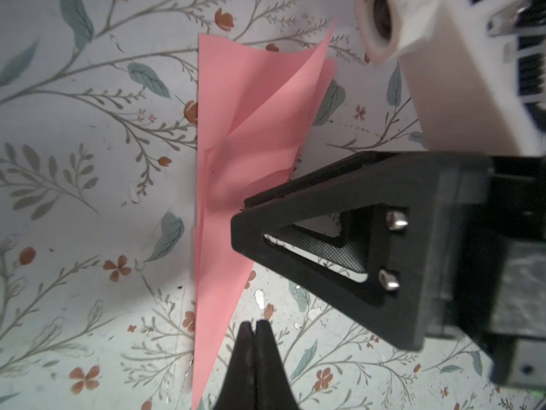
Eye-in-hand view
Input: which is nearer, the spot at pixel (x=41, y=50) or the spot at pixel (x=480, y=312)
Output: Of the spot at pixel (x=41, y=50) and the spot at pixel (x=480, y=312), nearest the camera position is the spot at pixel (x=480, y=312).
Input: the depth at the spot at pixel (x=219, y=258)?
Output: In this image, the depth of the spot at pixel (x=219, y=258) is roughly 13.3 cm.
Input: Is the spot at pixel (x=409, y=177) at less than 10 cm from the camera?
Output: yep
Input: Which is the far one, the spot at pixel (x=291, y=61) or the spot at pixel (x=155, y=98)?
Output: Of the spot at pixel (x=291, y=61) and the spot at pixel (x=155, y=98), the one sitting further away is the spot at pixel (x=291, y=61).
